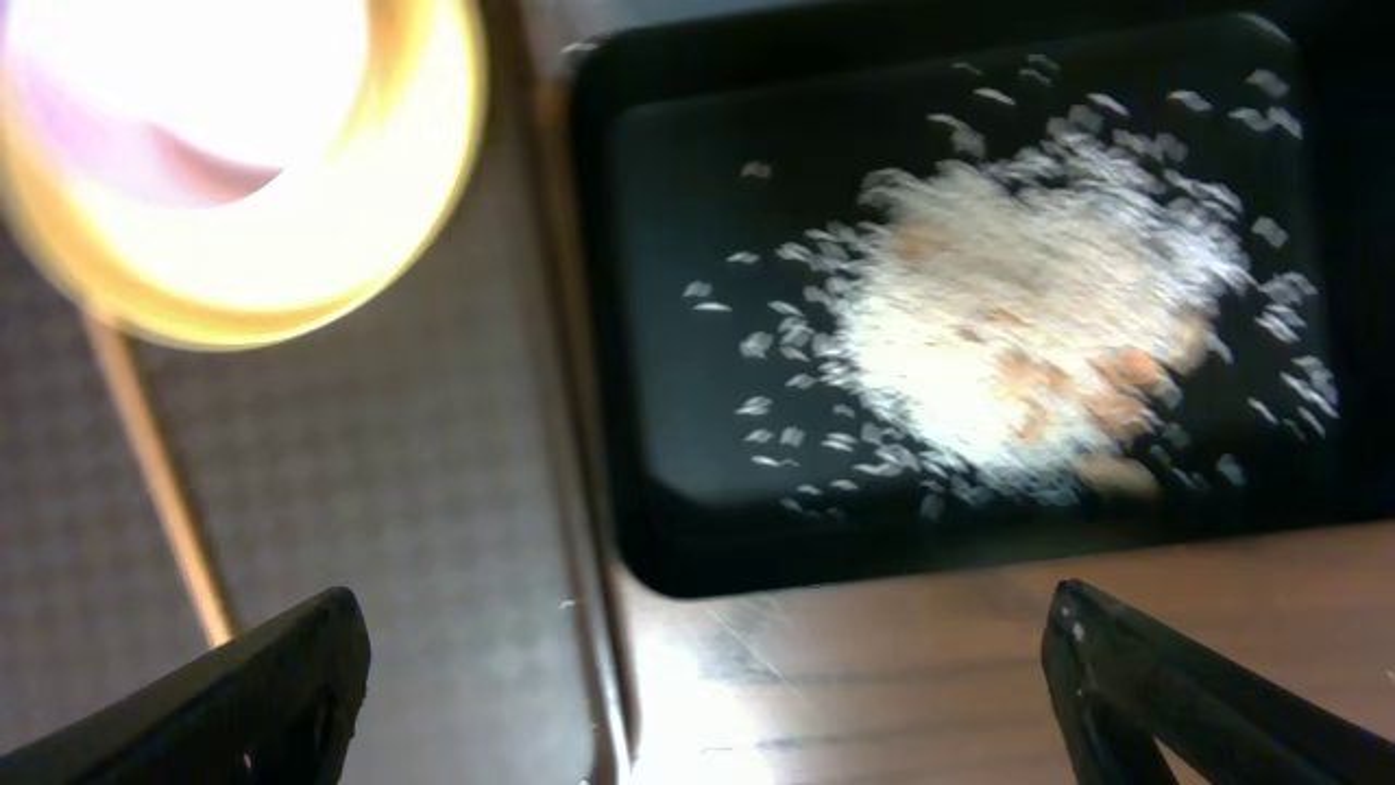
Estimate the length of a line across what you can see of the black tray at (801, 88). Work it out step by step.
Physical size ≈ 27.2 cm
Edge pixels: (593, 315), (1381, 244)
Size in the image = √((1381 - 593)² + (315 - 244)²) = 791 px
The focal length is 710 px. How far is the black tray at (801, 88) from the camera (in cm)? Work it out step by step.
Distance from the camera = focal length × physical size / size in the image = 710 × 27.2 / 791 = 24.4 cm
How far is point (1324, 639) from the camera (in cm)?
26.3
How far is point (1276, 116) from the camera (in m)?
0.254
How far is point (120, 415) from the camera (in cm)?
28.2
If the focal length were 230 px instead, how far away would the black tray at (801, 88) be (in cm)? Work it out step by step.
Distance from the camera = focal length × physical size / size in the image = 230 × 27.2 / 791 = 7.9 cm
